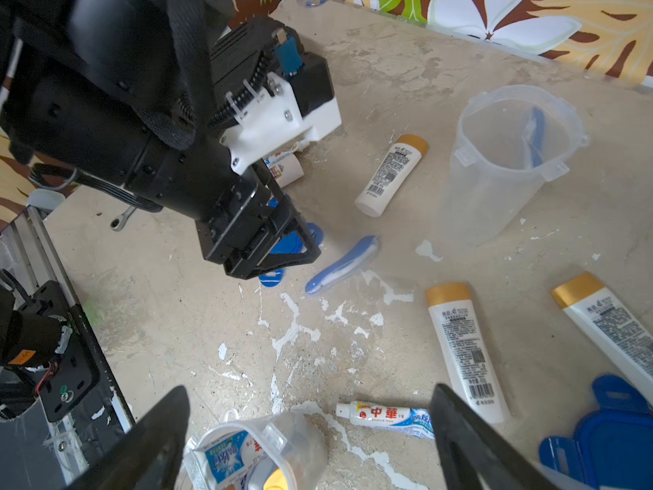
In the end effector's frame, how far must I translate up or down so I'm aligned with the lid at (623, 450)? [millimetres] Shift 152 millimetres down.
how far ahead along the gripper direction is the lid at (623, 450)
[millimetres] About 70 millimetres along the axis.
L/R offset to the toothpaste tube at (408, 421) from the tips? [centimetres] Just about 9.3 centimetres to the right.
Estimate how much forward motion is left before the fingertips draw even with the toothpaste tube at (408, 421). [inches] That'd be 3.9 inches.
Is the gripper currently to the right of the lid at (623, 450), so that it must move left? nope
